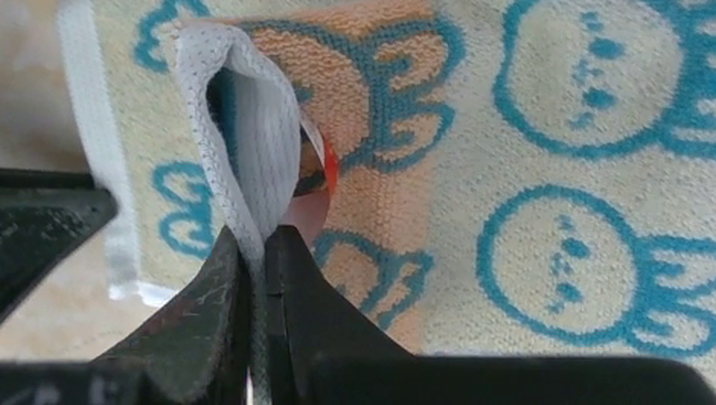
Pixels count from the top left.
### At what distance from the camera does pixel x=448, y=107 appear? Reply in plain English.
Close to 7.1 inches.

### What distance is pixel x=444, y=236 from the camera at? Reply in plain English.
The depth is 7.9 inches.

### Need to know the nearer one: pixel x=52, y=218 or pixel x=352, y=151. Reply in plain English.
Looks like pixel x=352, y=151.

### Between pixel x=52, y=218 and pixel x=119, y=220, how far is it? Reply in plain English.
approx 1.1 inches

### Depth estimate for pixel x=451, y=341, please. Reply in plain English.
Around 8.4 inches.

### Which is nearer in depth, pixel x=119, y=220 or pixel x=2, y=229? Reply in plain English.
Pixel x=2, y=229 is nearer the lens.

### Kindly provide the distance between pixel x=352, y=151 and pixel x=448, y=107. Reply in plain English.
I'd say 1.1 inches.

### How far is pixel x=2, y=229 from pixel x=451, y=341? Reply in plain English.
approx 5.8 inches

